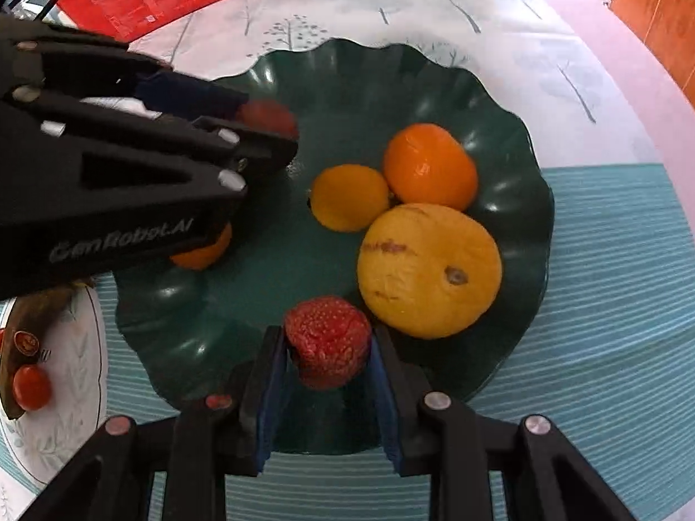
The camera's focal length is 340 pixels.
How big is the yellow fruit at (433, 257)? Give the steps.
True size ≈ 4.7 cm
Edges: (398, 329), (457, 211)
Size in the image = √((457 - 398)² + (329 - 211)²) = 132 px
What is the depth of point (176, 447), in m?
0.06
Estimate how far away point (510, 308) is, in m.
0.12
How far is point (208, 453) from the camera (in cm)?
6.0
